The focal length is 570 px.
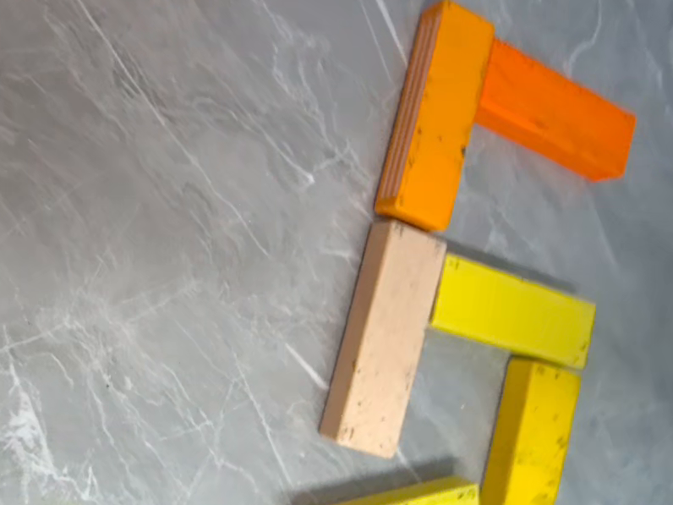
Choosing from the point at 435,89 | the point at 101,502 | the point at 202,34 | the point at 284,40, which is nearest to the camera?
the point at 101,502

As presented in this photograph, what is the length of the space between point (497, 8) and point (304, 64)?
0.106m

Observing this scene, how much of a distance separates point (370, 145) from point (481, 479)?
0.157 meters

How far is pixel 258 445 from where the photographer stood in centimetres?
23.1

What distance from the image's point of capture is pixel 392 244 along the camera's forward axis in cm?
25.6

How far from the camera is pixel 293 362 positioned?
9.56 inches

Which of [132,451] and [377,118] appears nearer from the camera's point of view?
[132,451]

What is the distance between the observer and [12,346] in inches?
6.99

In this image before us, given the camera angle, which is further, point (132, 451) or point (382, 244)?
point (382, 244)

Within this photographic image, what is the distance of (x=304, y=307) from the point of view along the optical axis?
0.247 meters

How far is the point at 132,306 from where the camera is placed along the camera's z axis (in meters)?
0.204

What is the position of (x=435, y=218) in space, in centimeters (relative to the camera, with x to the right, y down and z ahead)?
(3.7, -1.2, 26.9)

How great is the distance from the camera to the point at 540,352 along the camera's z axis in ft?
0.983

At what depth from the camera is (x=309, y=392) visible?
0.246m

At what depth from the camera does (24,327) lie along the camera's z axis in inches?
7.11

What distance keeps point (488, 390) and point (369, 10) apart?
0.170 meters

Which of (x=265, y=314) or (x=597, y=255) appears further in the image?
(x=597, y=255)

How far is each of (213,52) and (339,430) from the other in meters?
0.151

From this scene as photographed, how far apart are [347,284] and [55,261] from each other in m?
0.125

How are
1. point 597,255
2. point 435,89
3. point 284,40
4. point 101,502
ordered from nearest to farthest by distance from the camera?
1. point 101,502
2. point 284,40
3. point 435,89
4. point 597,255

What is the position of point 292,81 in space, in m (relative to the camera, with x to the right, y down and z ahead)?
(-0.021, -0.065, 0.250)

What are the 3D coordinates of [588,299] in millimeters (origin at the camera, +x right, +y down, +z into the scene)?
(117, 25, 339)

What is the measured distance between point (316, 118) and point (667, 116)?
207 mm
